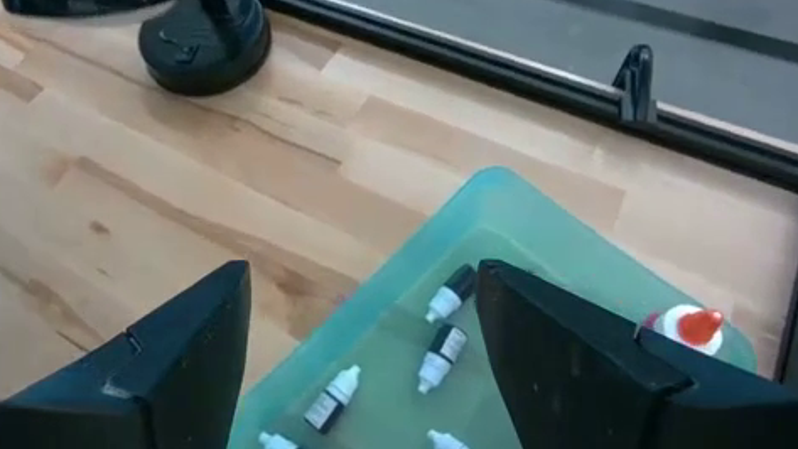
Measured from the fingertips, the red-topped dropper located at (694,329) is 240 mm away.
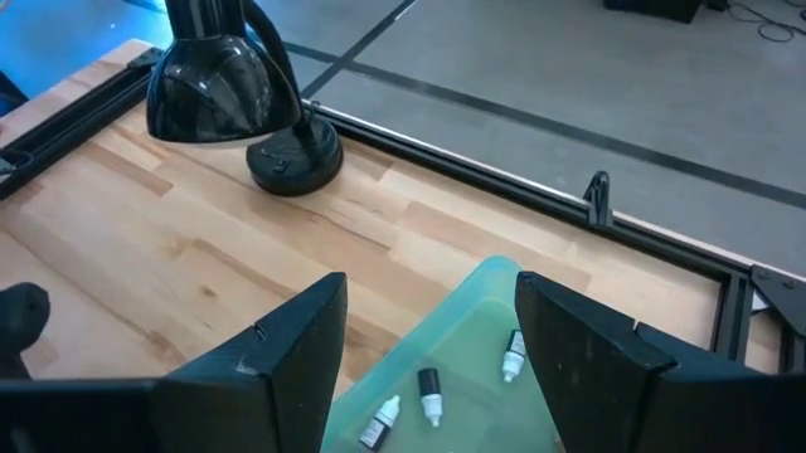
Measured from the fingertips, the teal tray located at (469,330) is 324 mm away.
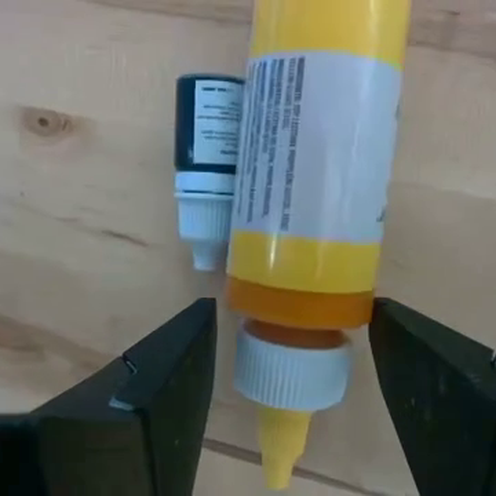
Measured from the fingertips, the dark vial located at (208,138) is 50 mm away.
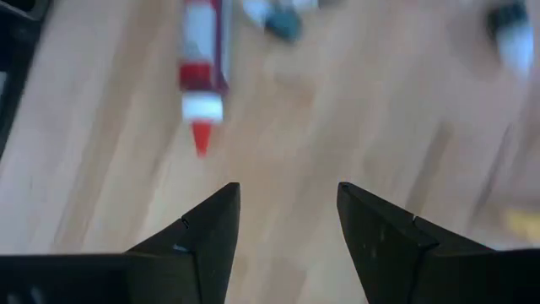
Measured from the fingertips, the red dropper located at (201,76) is 111 mm away.
